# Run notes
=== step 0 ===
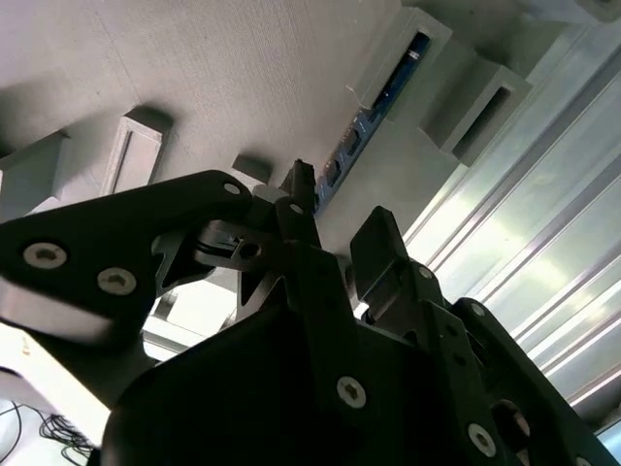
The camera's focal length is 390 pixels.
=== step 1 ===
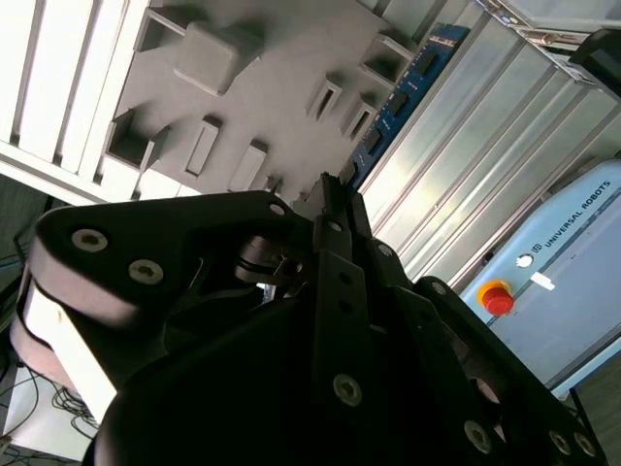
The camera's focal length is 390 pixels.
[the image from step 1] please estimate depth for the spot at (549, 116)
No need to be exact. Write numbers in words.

Three hundred fifty-one millimetres.

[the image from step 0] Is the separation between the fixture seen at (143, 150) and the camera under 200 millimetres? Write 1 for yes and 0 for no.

1

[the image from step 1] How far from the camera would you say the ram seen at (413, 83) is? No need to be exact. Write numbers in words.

One hundred forty-one millimetres.

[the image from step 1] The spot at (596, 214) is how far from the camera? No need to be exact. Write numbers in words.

Three hundred sixty-nine millimetres.

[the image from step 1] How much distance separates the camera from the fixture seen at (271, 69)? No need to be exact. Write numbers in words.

Three hundred twenty-six millimetres.

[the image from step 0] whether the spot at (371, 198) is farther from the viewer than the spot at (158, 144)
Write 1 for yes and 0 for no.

1

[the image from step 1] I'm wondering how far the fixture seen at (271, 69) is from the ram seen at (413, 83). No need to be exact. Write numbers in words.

Two hundred fifteen millimetres.

